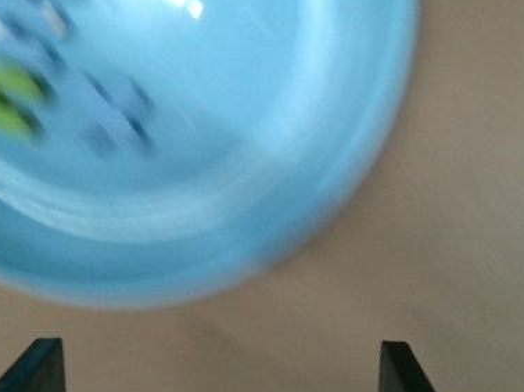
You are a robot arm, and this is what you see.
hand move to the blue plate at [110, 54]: left by 4 cm, up by 10 cm and forward by 3 cm
